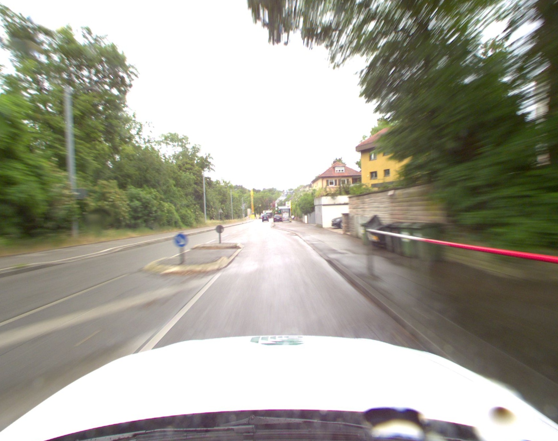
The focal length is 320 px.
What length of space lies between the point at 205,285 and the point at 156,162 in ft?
137

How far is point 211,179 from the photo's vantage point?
3060 inches

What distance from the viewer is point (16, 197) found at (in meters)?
12.4

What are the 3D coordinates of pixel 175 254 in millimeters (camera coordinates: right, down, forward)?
(-4082, 1292, 12513)

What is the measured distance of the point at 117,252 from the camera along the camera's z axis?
1375cm

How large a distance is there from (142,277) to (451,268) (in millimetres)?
7495

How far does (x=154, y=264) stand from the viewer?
9258 mm

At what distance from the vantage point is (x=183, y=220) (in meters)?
39.3

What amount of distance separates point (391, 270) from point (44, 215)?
16196 mm

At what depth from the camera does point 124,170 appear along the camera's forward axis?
3326 cm

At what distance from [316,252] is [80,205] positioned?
1423 centimetres

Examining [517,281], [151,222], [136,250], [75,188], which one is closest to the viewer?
[517,281]

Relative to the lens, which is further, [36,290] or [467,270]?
[467,270]

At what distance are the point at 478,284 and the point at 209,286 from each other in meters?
5.21

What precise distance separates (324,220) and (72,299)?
26220mm

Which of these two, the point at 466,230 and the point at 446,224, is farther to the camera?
the point at 446,224

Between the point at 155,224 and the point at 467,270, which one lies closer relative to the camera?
the point at 467,270

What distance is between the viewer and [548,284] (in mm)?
5751

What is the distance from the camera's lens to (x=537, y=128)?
18.5ft

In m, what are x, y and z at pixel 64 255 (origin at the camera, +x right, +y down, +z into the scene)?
(-8.39, 1.36, 12.42)

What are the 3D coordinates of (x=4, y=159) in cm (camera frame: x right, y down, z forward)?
(-1140, -249, 1303)

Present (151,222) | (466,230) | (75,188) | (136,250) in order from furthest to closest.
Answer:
(151,222)
(75,188)
(136,250)
(466,230)

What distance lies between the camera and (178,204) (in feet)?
135
